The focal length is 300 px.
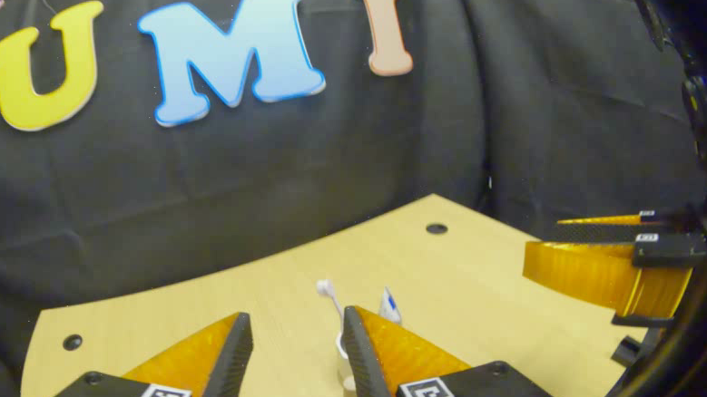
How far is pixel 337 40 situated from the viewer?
0.605m

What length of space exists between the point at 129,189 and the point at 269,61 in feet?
1.458

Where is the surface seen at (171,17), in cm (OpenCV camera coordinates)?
(-36.3, -45.4, 40.8)

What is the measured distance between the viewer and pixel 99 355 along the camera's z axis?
31.2cm

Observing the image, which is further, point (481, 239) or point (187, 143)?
point (481, 239)

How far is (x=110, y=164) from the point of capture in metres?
0.434

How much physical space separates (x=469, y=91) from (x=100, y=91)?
1.080 m

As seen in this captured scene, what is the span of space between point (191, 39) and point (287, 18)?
227 millimetres

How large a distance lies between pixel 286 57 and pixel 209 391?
65.6 cm

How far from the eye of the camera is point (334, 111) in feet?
2.171

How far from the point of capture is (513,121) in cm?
83.1

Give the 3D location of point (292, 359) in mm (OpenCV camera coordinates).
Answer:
(-82, 306, 402)

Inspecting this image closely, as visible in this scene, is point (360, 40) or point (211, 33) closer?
point (211, 33)

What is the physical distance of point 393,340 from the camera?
108 mm

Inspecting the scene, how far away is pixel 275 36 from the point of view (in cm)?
52.6

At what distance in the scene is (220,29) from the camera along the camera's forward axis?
47.0 centimetres

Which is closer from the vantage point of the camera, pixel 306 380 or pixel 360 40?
pixel 306 380

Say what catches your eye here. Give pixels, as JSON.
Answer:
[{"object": "cup", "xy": [342, 353]}, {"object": "toothbrush", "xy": [326, 287]}, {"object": "small handle", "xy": [348, 395]}]
